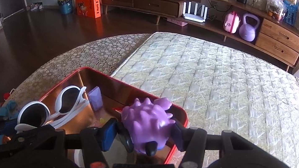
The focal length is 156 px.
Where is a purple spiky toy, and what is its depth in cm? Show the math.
Position in the image: (147, 124)
Opposite edges: (126, 128), (174, 120)
Apparent size = √((174 - 126)² + (128 - 120)²) = 49 px
Physical size ≈ 3.8 cm
Distance from the camera = focal length · physical size / apparent size = 156 · 3.8 / 49 = 12.1 cm
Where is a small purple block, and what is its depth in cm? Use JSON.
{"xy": [95, 98], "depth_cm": 22.9}
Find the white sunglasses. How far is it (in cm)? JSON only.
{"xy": [33, 114], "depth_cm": 14.0}
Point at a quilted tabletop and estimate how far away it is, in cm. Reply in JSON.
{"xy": [220, 78], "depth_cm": 31.8}
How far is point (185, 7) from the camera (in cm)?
150.0
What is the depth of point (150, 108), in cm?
12.6
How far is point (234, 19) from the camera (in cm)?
119.4
